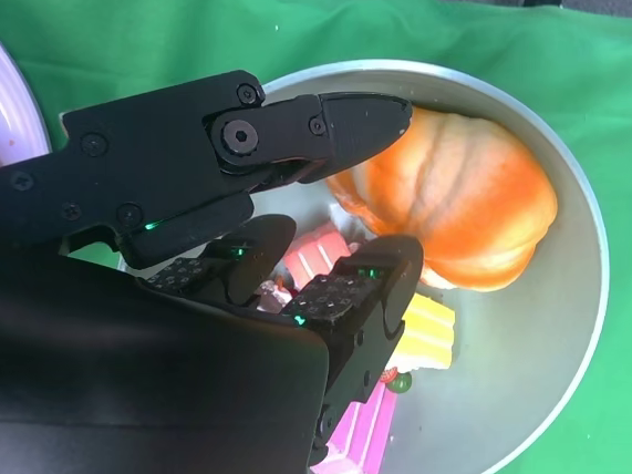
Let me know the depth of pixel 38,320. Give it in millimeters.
51
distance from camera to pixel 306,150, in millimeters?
89
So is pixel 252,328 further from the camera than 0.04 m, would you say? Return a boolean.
True
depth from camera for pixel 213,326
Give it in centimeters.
6.3
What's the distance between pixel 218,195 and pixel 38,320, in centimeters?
3.8
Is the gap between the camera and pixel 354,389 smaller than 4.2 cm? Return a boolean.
False
